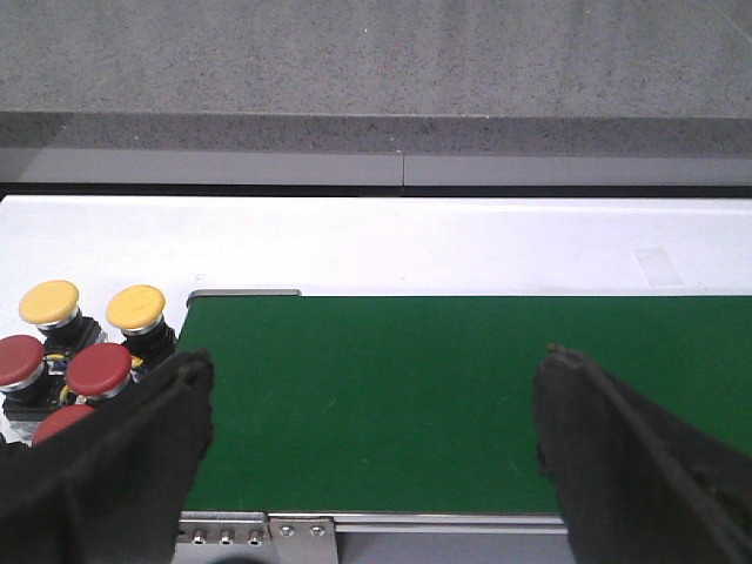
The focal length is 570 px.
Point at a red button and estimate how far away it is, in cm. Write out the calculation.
Location: (100, 367)
Edge pixels: (68, 369), (129, 369)
Span in pixels = 129 - 68 = 61 px
Actual span ≈ 3.6 cm
Depth = focal length × actual span / span in pixels = 570 × 3.6 / 61 = 33.6 cm
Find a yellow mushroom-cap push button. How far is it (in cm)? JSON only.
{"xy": [134, 310], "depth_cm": 38.8}
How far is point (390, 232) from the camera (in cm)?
55.4
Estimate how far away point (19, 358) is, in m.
0.358
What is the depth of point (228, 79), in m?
0.579
